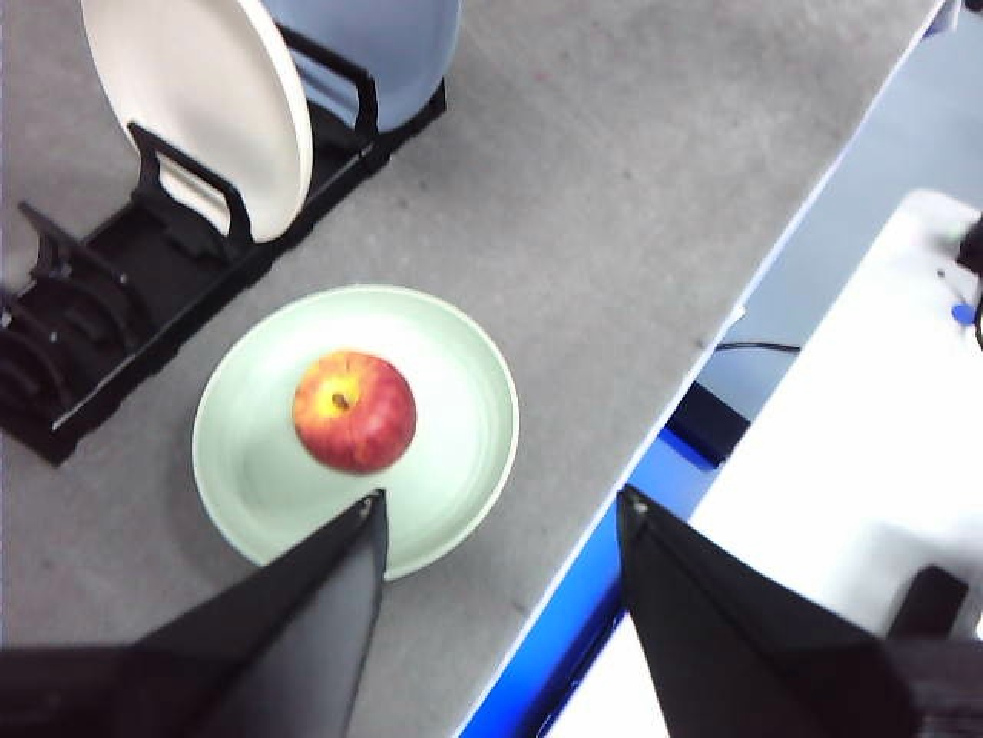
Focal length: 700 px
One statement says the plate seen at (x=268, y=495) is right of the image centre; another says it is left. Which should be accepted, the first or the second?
the second
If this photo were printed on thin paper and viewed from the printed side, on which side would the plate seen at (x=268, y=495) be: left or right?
left
